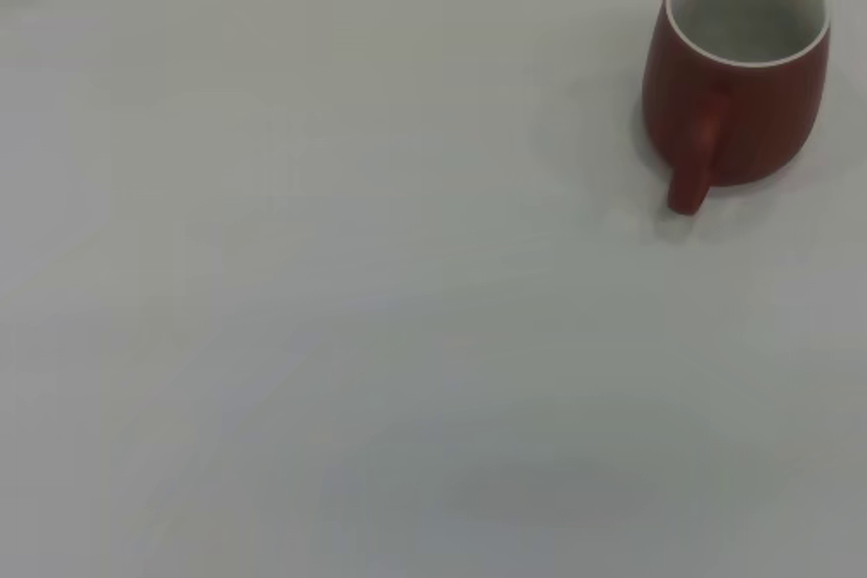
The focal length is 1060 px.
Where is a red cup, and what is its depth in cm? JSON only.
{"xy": [736, 68], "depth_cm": 49.8}
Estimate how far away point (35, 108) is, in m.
0.590
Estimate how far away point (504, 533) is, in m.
0.488
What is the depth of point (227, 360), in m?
0.525
